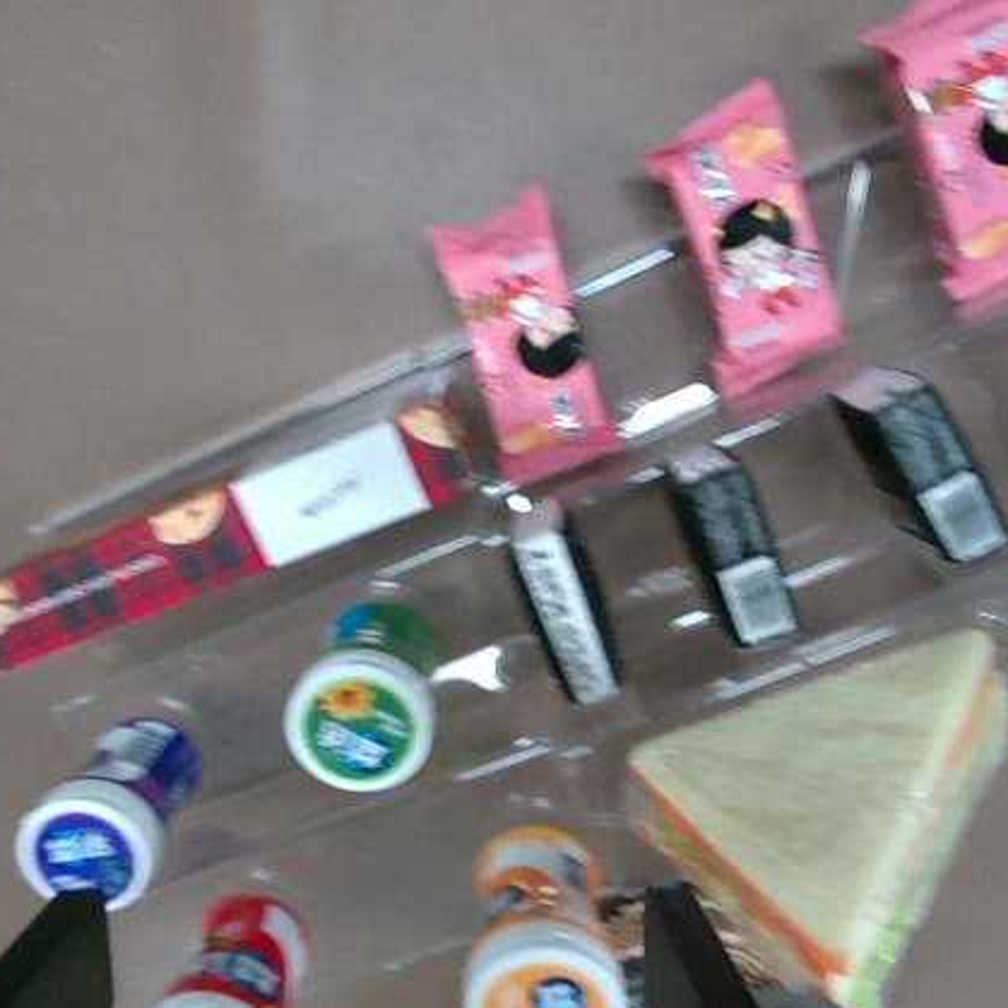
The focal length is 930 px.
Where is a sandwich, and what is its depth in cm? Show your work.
Position in the image: (814, 804)
Edges: (797, 686), (899, 953)
Size in the image = √((899 − 797)² + (953 − 686)²) = 286 px
True size ≈ 9.7 cm
Distance = focal length × true size ÷ size in the image = 930 × 9.7 ÷ 286 = 31.5 cm
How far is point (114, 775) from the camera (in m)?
0.402
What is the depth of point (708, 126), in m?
0.391
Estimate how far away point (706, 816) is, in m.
0.322
